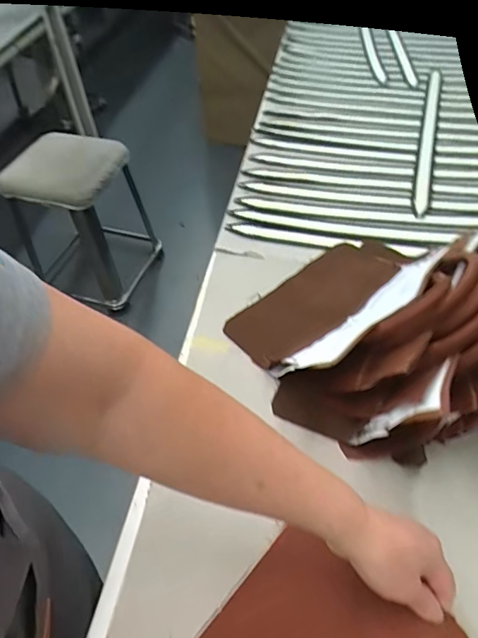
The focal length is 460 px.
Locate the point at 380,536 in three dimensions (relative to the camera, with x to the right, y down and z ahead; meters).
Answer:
(0.108, 0.166, 0.349)

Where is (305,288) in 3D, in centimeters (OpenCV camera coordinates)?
(9.5, -4.4, 65.2)

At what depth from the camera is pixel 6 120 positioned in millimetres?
2457

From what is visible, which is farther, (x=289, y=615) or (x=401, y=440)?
(x=401, y=440)

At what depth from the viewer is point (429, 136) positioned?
892 mm

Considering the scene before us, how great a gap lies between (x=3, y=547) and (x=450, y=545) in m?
0.414

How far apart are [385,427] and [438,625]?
0.168m

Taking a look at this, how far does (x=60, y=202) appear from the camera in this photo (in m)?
1.417

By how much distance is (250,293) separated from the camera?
2.146 feet

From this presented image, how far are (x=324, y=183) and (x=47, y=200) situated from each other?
963 millimetres

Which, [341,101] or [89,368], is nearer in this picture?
[89,368]

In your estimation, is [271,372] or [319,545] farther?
[271,372]

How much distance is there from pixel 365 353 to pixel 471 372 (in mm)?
104

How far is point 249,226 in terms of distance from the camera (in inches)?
28.90

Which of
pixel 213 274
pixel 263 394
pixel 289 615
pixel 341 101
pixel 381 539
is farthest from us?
pixel 341 101

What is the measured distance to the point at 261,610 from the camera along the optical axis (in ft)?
1.333

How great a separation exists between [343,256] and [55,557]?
53.0cm

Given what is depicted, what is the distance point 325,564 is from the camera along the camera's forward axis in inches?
16.54

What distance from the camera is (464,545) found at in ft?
1.498

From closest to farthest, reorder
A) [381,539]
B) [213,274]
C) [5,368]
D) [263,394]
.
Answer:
[5,368]
[381,539]
[263,394]
[213,274]

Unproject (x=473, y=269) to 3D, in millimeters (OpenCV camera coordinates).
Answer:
(233, -49, 455)

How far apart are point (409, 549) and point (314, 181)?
26.28 inches

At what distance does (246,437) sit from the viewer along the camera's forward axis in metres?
0.312
